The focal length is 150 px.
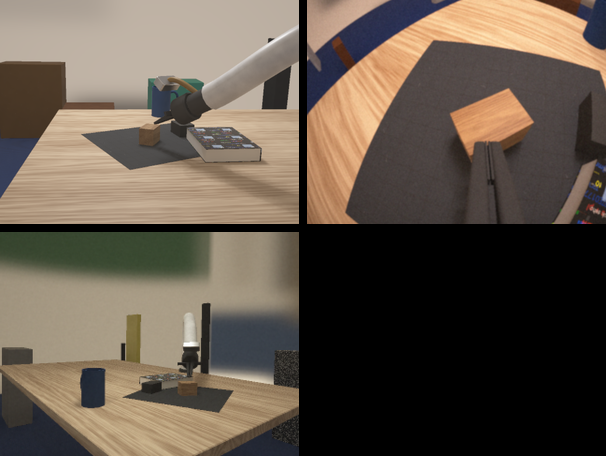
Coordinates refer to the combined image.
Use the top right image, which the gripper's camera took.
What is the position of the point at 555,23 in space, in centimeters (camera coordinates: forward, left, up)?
(28.1, -24.2, 21.8)

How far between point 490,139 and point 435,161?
76mm

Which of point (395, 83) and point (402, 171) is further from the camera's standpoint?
point (395, 83)

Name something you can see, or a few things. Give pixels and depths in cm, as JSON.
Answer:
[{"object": "mug", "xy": [604, 23], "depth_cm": 17.0}, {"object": "block", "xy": [492, 121], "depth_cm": 13.1}]

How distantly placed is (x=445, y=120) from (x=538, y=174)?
126mm

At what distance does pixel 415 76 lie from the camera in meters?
0.238

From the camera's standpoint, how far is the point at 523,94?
0.194 metres

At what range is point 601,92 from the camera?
171 mm

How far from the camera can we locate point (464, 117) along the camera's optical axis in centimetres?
13.6

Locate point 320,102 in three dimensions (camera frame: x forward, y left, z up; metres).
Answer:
(0.253, 0.306, 0.011)

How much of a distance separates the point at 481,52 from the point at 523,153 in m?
0.176

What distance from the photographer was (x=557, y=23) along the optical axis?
0.280m

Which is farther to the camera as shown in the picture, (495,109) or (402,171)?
(402,171)

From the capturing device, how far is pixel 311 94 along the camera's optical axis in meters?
1.721

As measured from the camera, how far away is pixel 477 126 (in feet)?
0.429

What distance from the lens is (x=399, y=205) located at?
0.146 metres

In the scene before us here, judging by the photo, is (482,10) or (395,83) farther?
(482,10)

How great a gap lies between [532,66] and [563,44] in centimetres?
11.7
